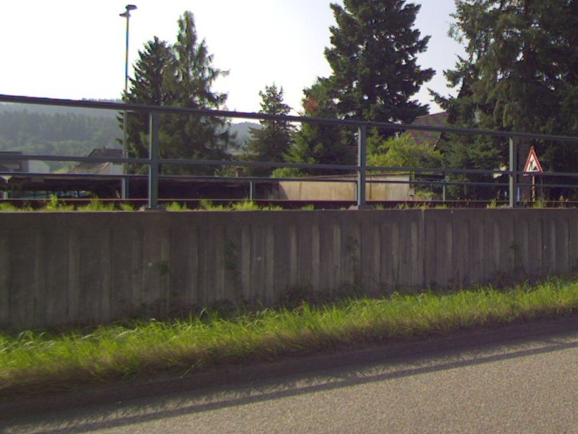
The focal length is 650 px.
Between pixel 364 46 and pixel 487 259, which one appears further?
pixel 364 46

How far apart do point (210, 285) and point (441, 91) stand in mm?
31930

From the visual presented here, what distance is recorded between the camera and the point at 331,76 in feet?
218

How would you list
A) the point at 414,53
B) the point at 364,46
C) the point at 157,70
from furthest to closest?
the point at 157,70
the point at 414,53
the point at 364,46

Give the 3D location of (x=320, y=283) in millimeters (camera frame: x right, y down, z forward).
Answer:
(364, 705, 7305)

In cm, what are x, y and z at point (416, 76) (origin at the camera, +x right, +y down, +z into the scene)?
(1324, -1396, 6593)

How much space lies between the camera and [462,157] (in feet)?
104

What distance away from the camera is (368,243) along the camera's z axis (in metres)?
7.52

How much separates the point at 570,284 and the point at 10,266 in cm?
562

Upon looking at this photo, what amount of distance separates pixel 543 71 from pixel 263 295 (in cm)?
3139

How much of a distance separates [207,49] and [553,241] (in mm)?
68861

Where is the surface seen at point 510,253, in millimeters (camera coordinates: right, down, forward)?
(2949, 484, 8419)

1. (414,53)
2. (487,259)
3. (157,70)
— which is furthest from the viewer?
(157,70)

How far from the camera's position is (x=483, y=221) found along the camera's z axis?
8.22 m

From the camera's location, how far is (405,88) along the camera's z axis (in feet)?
229

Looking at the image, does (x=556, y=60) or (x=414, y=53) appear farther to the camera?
(x=414, y=53)

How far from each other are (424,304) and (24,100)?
4.07 metres

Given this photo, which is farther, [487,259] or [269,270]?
[487,259]

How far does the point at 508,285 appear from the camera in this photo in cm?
803

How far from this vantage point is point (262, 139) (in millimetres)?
61909

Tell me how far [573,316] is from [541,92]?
84.8ft

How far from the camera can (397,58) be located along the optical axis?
228 ft

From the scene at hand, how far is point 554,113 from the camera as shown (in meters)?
29.7
